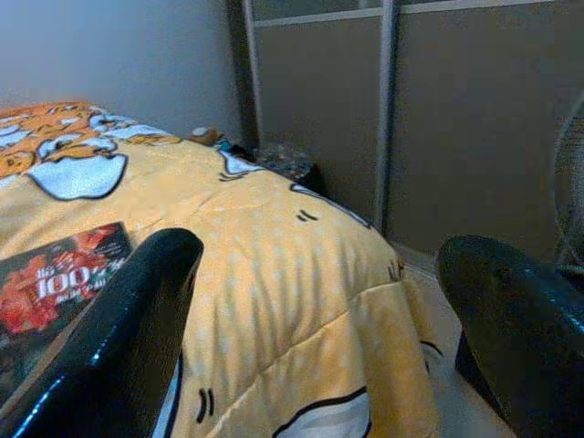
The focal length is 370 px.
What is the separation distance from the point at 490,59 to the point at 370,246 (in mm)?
707

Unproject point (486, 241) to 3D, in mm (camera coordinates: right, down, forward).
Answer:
(46, 6, 88)

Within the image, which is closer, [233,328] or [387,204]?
[233,328]

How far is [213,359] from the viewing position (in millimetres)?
301

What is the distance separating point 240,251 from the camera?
1.237ft

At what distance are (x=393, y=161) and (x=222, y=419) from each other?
102.5 cm

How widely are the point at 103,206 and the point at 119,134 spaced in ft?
1.174

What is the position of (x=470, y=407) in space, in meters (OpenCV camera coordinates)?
(0.398, 0.434, 0.822)

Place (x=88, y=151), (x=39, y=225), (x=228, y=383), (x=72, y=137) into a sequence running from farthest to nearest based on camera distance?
1. (x=72, y=137)
2. (x=88, y=151)
3. (x=39, y=225)
4. (x=228, y=383)

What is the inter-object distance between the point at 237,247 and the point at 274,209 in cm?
8.1

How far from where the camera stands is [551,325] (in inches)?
2.50

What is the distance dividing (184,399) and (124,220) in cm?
23.0

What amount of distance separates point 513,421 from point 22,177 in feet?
1.951

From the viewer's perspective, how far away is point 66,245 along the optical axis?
1.226ft

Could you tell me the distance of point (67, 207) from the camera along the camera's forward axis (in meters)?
0.458

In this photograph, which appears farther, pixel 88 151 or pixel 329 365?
pixel 88 151

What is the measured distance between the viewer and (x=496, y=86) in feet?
2.910

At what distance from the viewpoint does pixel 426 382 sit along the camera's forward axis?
18.67 inches

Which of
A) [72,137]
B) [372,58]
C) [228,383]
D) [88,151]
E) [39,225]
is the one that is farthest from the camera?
[372,58]

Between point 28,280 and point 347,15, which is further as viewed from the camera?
point 347,15

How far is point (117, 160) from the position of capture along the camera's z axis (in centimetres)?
60.4

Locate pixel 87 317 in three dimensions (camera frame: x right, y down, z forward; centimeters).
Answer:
(-3.6, 1.8, 6.4)

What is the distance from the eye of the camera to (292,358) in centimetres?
34.5
